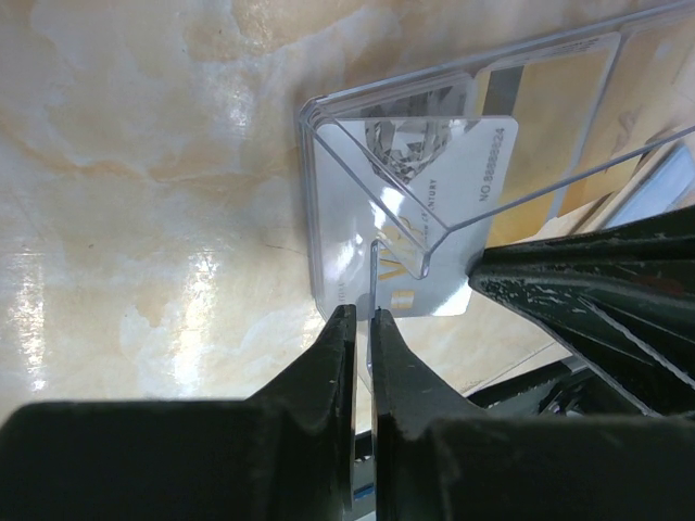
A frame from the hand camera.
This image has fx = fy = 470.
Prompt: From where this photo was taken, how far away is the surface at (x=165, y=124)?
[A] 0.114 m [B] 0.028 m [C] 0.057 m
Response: A

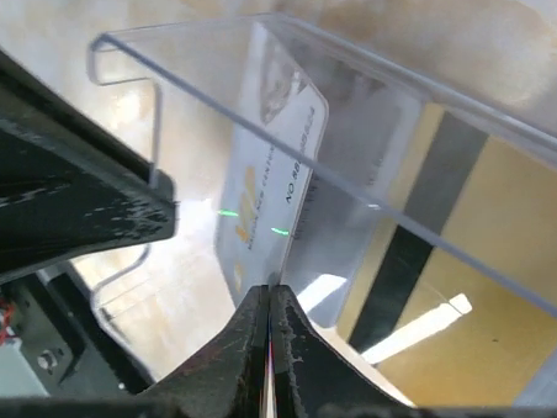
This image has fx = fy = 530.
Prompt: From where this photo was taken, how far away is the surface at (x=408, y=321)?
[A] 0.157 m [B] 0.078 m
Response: A

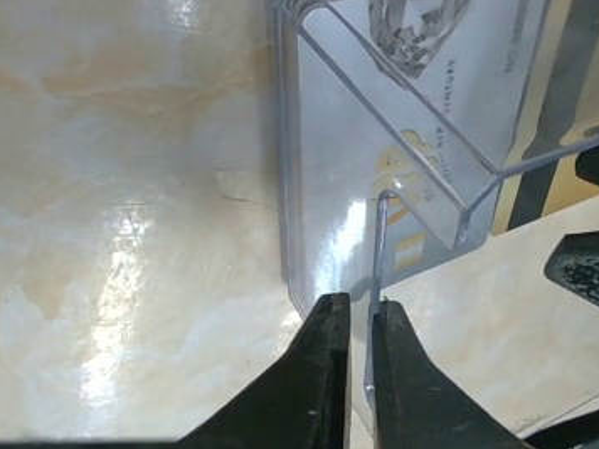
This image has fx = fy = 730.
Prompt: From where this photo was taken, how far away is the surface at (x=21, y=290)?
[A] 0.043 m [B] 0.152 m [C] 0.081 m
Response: B

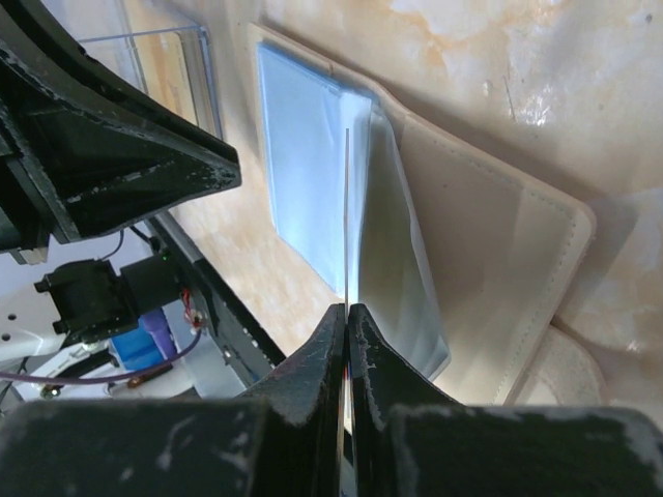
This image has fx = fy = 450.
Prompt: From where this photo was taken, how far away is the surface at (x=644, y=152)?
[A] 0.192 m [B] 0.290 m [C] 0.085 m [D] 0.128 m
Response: C

